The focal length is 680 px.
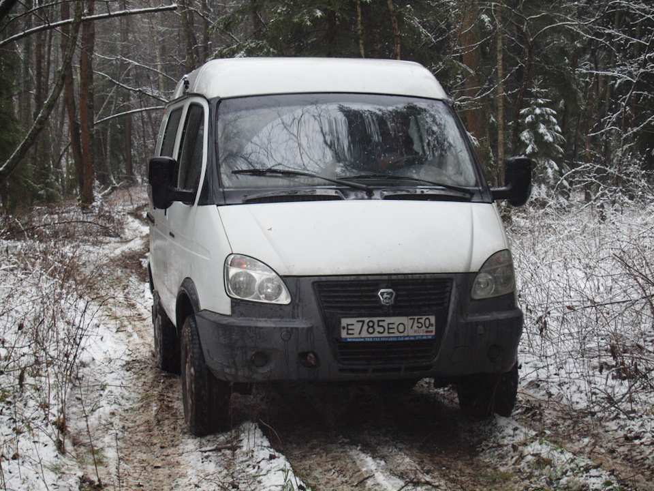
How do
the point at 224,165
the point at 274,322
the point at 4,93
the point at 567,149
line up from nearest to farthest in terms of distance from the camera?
the point at 274,322, the point at 224,165, the point at 4,93, the point at 567,149

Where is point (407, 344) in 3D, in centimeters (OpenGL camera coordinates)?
(46, -57, -390)

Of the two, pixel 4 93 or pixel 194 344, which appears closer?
pixel 194 344

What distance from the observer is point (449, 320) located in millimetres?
3904

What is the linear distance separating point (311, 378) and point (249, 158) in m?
1.56

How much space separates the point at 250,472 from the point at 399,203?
181 cm

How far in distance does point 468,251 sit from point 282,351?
123cm

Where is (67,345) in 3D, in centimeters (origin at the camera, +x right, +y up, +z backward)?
(-215, -83, -561)

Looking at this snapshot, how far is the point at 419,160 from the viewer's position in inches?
187

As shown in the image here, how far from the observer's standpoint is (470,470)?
152 inches

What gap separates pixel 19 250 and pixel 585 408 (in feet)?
22.2

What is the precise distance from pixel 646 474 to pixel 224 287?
251 cm

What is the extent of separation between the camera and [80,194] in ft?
64.3

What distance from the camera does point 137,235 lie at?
52.6 ft

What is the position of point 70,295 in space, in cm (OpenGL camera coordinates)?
(-268, -52, -709)

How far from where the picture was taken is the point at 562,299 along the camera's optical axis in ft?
21.3

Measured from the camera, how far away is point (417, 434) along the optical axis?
4445 mm

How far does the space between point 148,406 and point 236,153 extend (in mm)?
2051

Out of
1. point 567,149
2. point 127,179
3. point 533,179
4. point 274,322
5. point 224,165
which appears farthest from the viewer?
point 127,179

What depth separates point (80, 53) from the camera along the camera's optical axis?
21828 millimetres

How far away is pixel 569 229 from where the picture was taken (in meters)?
8.86

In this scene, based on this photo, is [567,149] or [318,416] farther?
[567,149]

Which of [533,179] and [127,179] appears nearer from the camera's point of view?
[533,179]
